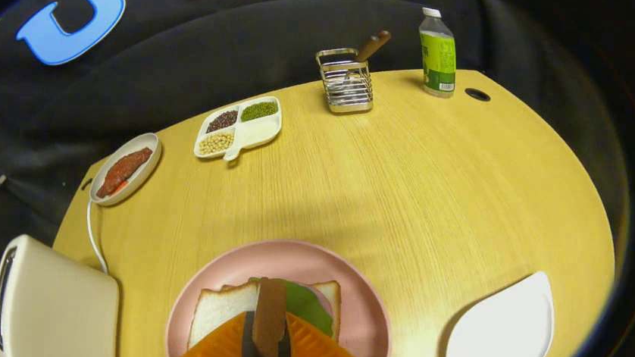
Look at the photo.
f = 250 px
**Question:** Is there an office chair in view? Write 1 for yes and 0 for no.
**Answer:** 0

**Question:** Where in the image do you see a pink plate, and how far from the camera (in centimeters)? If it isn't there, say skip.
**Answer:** (357, 292), 19.1 cm

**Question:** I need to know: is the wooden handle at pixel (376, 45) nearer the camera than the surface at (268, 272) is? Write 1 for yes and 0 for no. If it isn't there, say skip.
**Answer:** 0

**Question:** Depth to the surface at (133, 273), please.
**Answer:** 23.6 cm.

